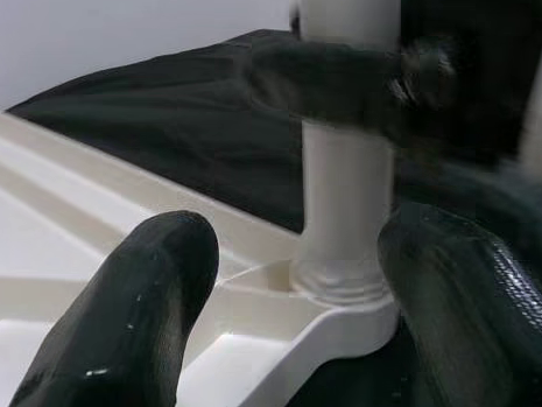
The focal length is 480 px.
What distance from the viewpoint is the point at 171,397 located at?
70mm

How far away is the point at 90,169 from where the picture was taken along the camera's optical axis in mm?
351

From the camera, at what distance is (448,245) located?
0.073 metres

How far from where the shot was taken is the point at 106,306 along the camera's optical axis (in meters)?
0.062

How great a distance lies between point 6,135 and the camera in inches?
17.40

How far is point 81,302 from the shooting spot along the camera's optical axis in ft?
0.213

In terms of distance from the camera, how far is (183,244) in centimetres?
8.2

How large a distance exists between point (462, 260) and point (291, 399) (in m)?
0.145

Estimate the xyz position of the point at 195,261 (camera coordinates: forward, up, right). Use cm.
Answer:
(8.3, -1.0, -1.4)

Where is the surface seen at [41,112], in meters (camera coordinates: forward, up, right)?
(0.498, 0.098, -0.247)

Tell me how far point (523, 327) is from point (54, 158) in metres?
0.397

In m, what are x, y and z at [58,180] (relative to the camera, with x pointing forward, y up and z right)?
(0.361, 0.018, -0.165)

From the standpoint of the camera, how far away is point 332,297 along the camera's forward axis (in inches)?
7.88

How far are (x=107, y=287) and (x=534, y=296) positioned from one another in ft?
0.189

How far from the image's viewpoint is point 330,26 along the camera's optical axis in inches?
5.61
